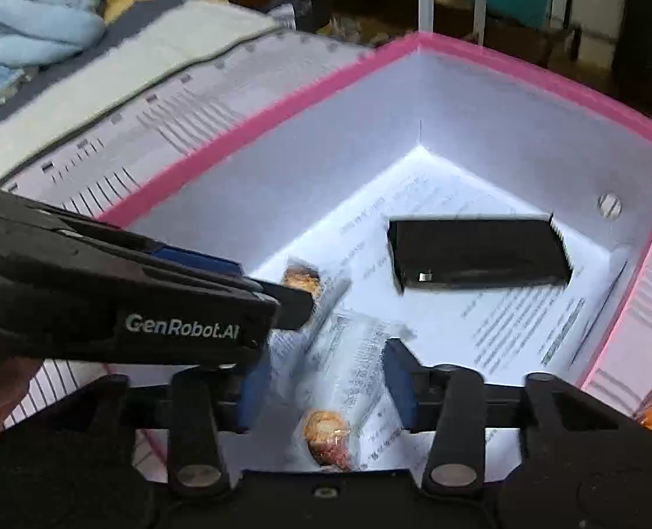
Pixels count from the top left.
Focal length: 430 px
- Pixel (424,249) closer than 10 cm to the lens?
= no
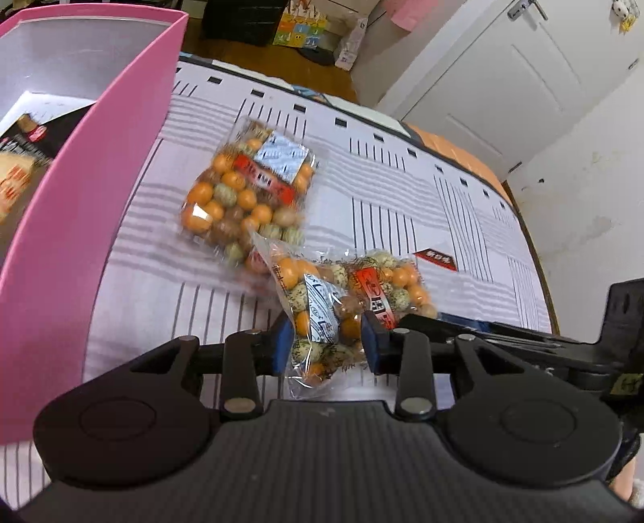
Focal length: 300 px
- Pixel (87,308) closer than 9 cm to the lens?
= no
